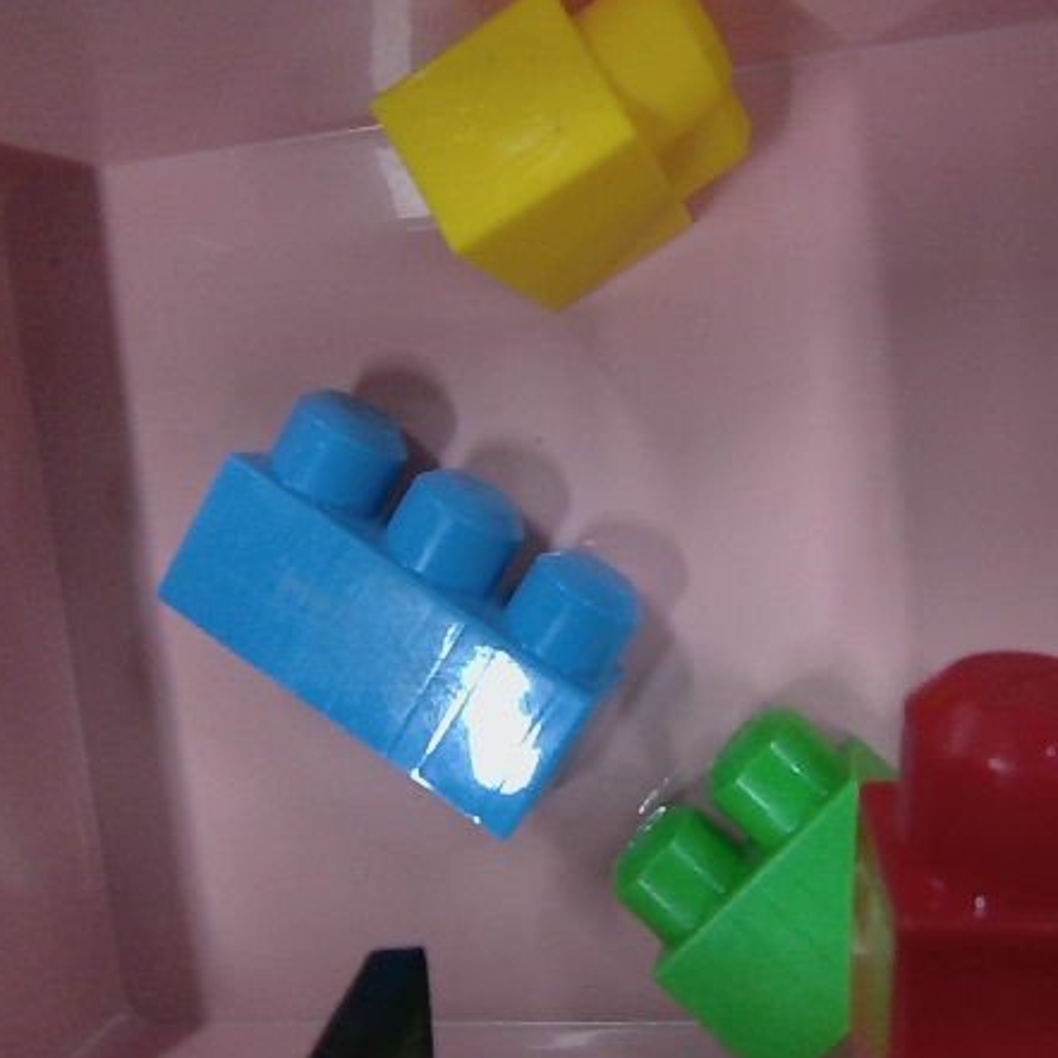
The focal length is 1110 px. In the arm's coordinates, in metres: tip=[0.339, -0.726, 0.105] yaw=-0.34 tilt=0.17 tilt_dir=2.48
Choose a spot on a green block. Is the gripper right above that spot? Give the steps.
Green block: pixel (748, 915)
Spot straight below the gripper: (794, 827)
Offset right in the image ≈ -0.010 m
Offset up in the image ≈ -0.019 m
Image right, in the arm's axes = (cos(yaw), sin(yaw)) = (cos(-0.34), sin(-0.34)) = (0.943, -0.333)
Image up, in the arm's axes = (-sin(yaw), cos(yaw)) = (0.333, 0.943)
Move = offset right × image right + offset up × image up = -0.010 × (0.943, -0.333) + (-0.019) × (0.333, 0.943) = (-0.016, -0.015) m
New position = tip + move = (0.339, -0.726) + (-0.016, -0.015) = (0.323, -0.741) m
Distance to move = √((-0.016)² + (-0.015)²) = 0.022 m
Lined up (within 0.02 m)? 0.022 ≥ 0.02, so no
